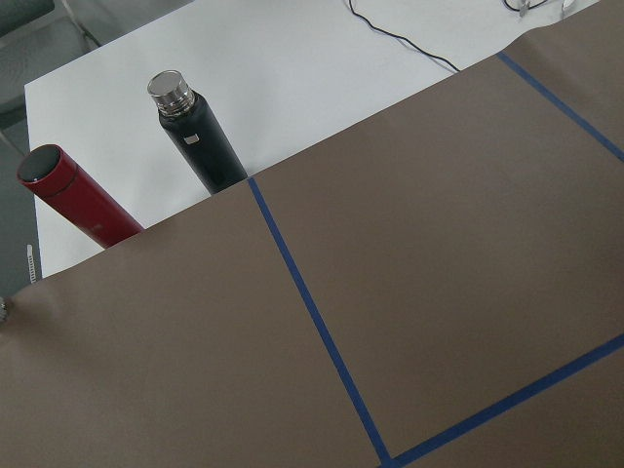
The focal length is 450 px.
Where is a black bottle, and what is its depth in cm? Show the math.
Position in the image: (187, 119)
Edge pixels: (174, 142), (214, 118)
Size in pixels = sqrt((214 - 174)^2 + (142 - 118)^2) = 47 px
Real size ≈ 6.4 cm
Depth = focal length * real size / size in pixels = 450 * 6.4 / 47 = 61.3 cm
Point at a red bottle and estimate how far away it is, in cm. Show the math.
Position in the image: (49, 173)
Edge pixels: (63, 215), (95, 181)
Size in pixels = sqrt((95 - 63)^2 + (215 - 181)^2) = 47 px
Real size ≈ 6.1 cm
Depth = focal length * real size / size in pixels = 450 * 6.1 / 47 = 58.4 cm
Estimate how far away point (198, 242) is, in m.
0.60
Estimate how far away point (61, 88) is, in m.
1.04
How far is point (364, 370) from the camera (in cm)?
47.0
